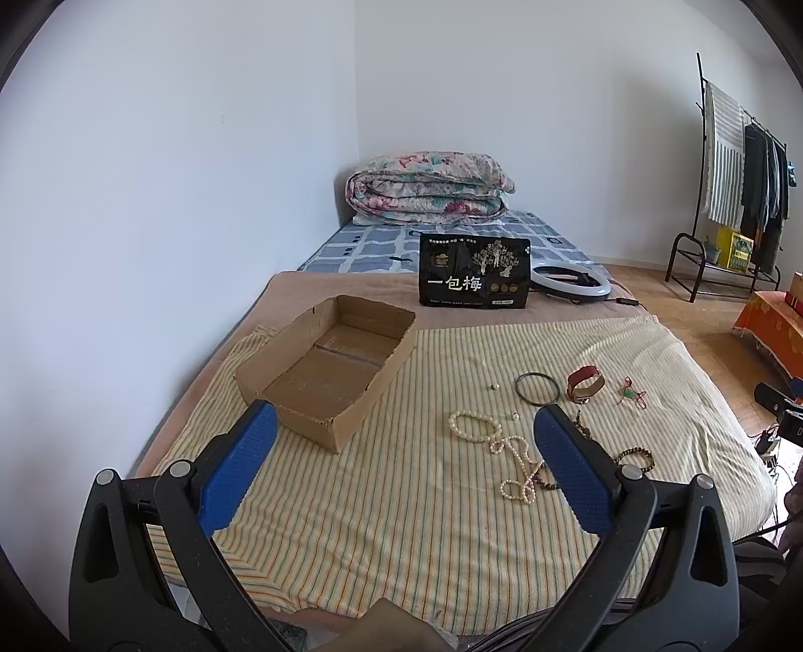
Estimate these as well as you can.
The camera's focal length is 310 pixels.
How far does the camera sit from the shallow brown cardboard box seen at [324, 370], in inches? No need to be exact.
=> The shallow brown cardboard box seen at [324, 370] appears at a camera distance of 18 inches.
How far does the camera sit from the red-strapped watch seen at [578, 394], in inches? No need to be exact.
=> The red-strapped watch seen at [578, 394] appears at a camera distance of 16 inches.
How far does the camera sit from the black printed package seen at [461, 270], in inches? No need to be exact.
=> The black printed package seen at [461, 270] appears at a camera distance of 25 inches.
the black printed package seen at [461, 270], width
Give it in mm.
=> The width across the black printed package seen at [461, 270] works out to 149 millimetres.
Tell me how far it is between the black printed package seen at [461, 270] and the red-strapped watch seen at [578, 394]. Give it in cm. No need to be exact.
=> Measured in 3D, the distance from the black printed package seen at [461, 270] to the red-strapped watch seen at [578, 394] is 34 centimetres.
